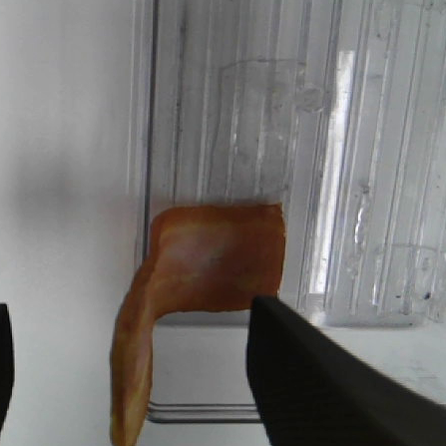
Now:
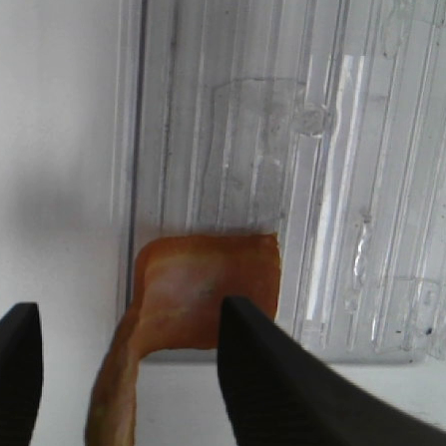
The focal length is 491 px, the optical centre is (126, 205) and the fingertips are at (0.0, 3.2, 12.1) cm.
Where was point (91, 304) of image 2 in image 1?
[109, 270]
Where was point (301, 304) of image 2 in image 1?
[305, 270]
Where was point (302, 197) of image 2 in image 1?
[305, 169]
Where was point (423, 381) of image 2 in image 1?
[423, 343]
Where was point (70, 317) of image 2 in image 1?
[89, 282]
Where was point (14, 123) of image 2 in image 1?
[39, 105]
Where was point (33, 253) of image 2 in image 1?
[55, 225]
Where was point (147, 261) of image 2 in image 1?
[161, 229]
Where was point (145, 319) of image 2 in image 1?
[159, 283]
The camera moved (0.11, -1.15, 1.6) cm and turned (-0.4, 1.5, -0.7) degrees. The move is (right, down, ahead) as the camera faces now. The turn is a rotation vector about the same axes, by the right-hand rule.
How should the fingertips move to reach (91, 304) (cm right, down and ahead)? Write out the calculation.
Same point in image 1: (109, 270)
Lens distortion: small
Corrected for the turn = (109, 270) rotated by (0.4, -1.5, 0.7) degrees = (95, 266)
Shift in y = 266 - 304 = -38 px
Pixels from centre = 266 - 205 = 61 px
Depth = (focal length · move down - pixels from centre · move ahead) / shift = (491 · (-1.15) - 61 · 1.6) / (-38) = (-564.65 - 97.6) / (-38) = -662.25 / (-38) = 17.4 cm
Right of the camera = (x - centre x) · depth / focal length = (91 - 126) · 17.4 / 491 = -1.2 cm
Down from the camera = (y - centre y) · depth / focal length = (304 - 205) · 17.4 / 491 = 3.5 cm
Offset = (right, down, depth) - fingertips = (-1.2, 3.5, 17.4) - (0.0, 3.2, 12.1) = (-1.2, 0.3, 5.3) cm
Between the fingers? no
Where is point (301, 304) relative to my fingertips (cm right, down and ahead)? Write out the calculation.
Same point in image 1: (305, 270)
Lens distortion: small
Corrected for the turn = (305, 270) rotated by (0.4, -1.5, 0.7) degrees = (290, 268)
Shift in y = 268 - 304 = -36 px
Pixels from centre = 268 - 205 = 63 px
Depth = (focal length · move down - pixels from centre · move ahead) / shift = (491 · (-1.15) - 63 · 1.6) / (-36) = (-564.65 - 100.8) / (-36) = -665.45 / (-36) = 18.5 cm
Right of the camera = (x - centre x) · depth / focal length = (301 - 126) · 18.5 / 491 = 6.6 cm
Down from the camera = (y - centre y) · depth / focal length = (304 - 205) · 18.5 / 491 = 3.7 cm
Offset = (right, down, depth) - fingertips = (6.6, 3.7, 18.5) - (0.0, 3.2, 12.1) = (6.6, 0.5, 6.4) cm
Between the fingers? no
